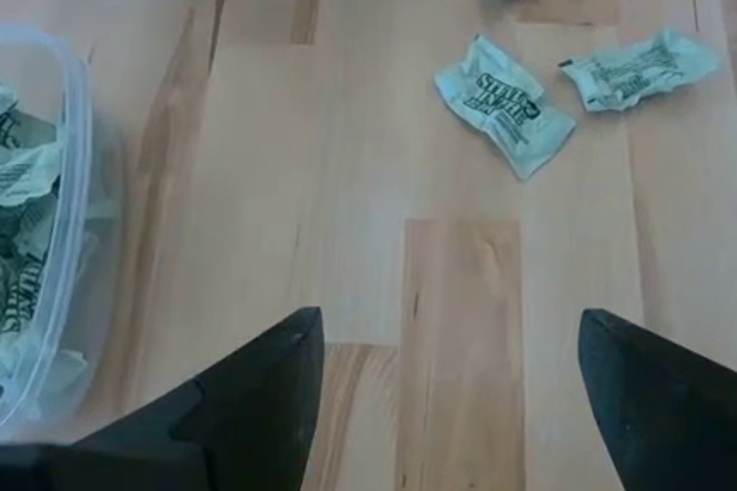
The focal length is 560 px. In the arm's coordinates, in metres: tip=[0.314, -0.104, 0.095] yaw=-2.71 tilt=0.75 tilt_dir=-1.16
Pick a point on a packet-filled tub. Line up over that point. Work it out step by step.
Packet-filled tub: at (70, 231)
Spot straight below the gripper: (429, 391)
Gap right in the image: about -0.112 m
Gap up in the image: about 0.042 m
Image right, in the arm's axes = (cos(yaw), sin(yaw)) = (cos(-2.71), sin(-2.71)) = (-0.908, -0.418)
Image up, in the arm's axes = (-sin(yaw), cos(yaw)) = (0.418, -0.908)
Move = gap right * image right + gap up * image up = -0.112 * (-0.908, -0.418) + 0.042 * (0.418, -0.908) = (0.119, 0.009) m
Target = tip + move = (0.314, -0.104) + (0.119, 0.009) = (0.433, -0.095) m
Distance to move = sqrt(0.119^2 + 0.009^2) = 0.119 m
Lined up already (within 0.02 m)? 0.119 >= 0.02, so no
